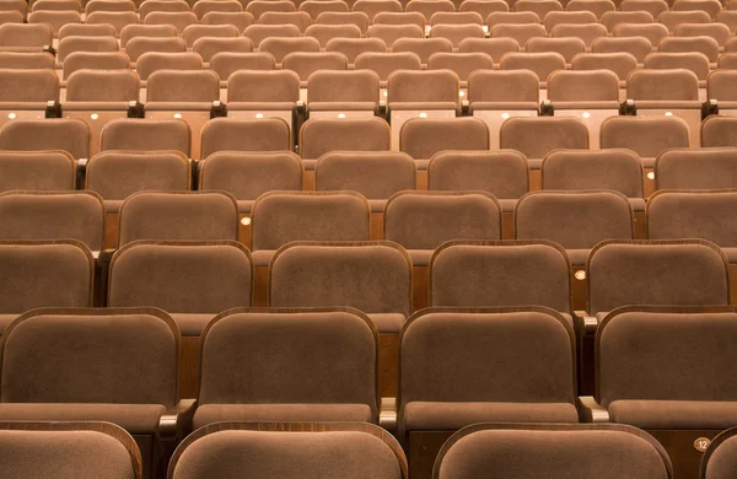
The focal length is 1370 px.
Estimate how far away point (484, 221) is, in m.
5.032
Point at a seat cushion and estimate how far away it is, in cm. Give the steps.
Position in the image: (482, 414)
Edge pixels: (402, 416), (576, 412)
Size in pixels = sqrt((576 - 402)^2 + (416 - 412)^2) = 174 px
Physical size ≈ 48.0 cm
Distance = focal length * physical size / size in pixels = 1370 * 48.0 / 174 = 377.9 cm
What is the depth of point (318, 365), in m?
3.987
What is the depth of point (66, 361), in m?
3.987
